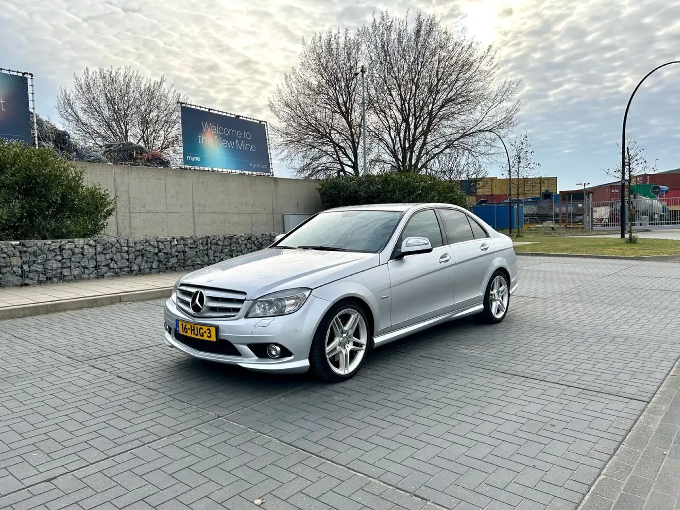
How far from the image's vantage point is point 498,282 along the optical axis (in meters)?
6.90

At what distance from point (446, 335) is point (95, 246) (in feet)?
26.8

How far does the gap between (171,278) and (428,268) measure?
298 inches

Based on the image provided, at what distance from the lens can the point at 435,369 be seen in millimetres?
5020

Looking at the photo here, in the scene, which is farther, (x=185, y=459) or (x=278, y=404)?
(x=278, y=404)

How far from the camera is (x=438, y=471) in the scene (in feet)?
9.92

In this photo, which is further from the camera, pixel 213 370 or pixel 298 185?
pixel 298 185

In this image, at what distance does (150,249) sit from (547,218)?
1588 inches

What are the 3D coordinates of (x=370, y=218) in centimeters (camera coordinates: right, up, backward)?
(35, 42, -585)

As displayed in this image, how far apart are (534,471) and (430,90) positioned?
28.6m

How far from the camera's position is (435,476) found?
2969 mm

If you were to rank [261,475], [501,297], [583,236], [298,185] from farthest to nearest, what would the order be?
[583,236] → [298,185] → [501,297] → [261,475]

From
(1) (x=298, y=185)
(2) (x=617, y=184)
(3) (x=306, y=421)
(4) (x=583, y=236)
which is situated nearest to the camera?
(3) (x=306, y=421)

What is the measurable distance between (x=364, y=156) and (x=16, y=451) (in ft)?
75.7

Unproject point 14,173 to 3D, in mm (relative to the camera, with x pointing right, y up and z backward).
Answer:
(-6608, 1665, -10383)

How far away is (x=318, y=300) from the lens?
4312 millimetres

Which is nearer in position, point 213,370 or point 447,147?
point 213,370

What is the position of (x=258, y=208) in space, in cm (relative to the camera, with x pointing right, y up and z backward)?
(-293, 166, -1828)

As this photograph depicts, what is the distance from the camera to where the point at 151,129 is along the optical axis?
35.6 meters

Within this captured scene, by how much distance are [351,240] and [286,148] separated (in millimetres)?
26282

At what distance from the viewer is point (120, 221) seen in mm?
14344

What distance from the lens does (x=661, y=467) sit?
9.92 ft

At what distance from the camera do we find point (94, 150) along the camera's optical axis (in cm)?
2483
